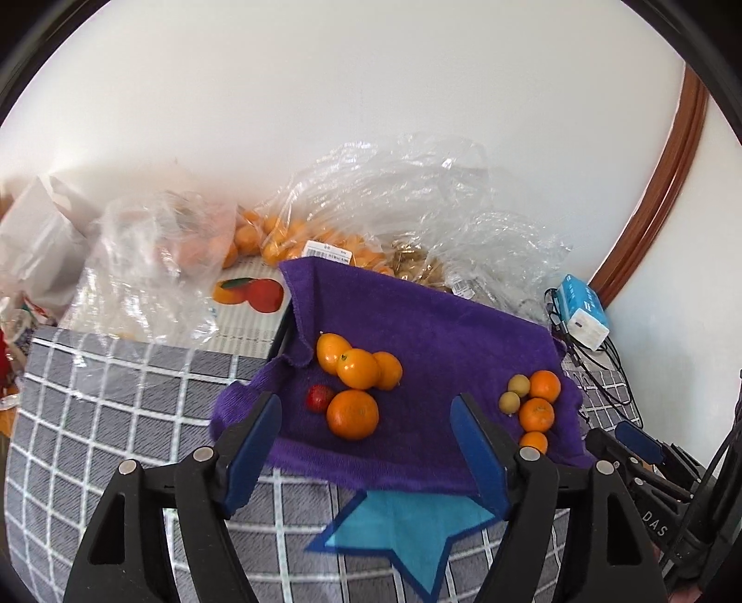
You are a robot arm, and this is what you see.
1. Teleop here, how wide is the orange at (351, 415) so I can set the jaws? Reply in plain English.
About 4 centimetres.
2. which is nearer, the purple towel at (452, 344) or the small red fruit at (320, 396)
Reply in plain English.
Should be the small red fruit.
